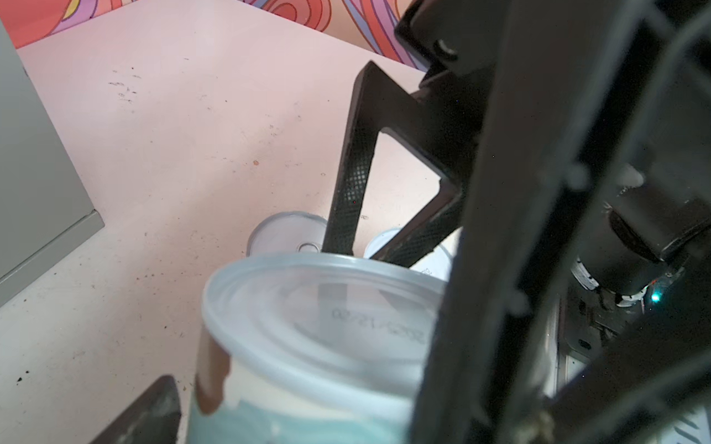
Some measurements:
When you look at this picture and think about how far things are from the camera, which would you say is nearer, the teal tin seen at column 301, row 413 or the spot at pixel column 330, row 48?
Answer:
The teal tin seen at column 301, row 413.
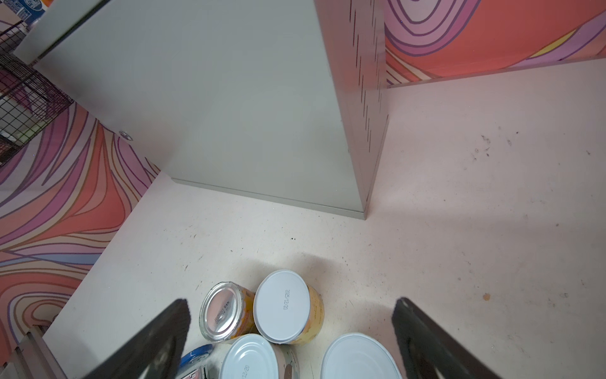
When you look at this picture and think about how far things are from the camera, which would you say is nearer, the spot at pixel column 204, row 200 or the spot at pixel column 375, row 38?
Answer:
The spot at pixel column 375, row 38.
